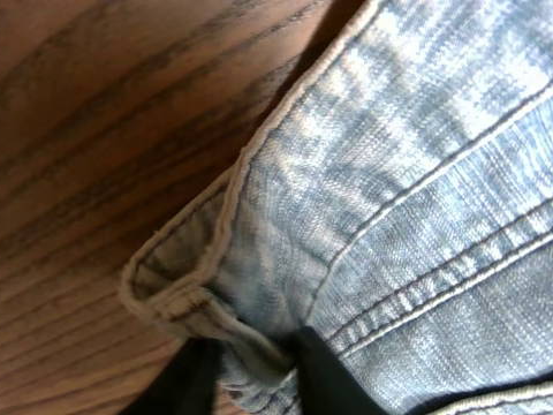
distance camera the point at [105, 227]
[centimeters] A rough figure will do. It's about 10 cm away.
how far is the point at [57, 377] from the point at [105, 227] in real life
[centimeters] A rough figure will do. Roughly 6 cm in a straight line.
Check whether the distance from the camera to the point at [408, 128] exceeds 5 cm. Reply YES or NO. YES
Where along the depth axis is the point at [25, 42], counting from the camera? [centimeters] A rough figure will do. It's about 8 cm away.
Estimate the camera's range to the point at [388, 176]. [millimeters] Looks like 86 mm.
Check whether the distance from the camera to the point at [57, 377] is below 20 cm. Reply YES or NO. YES
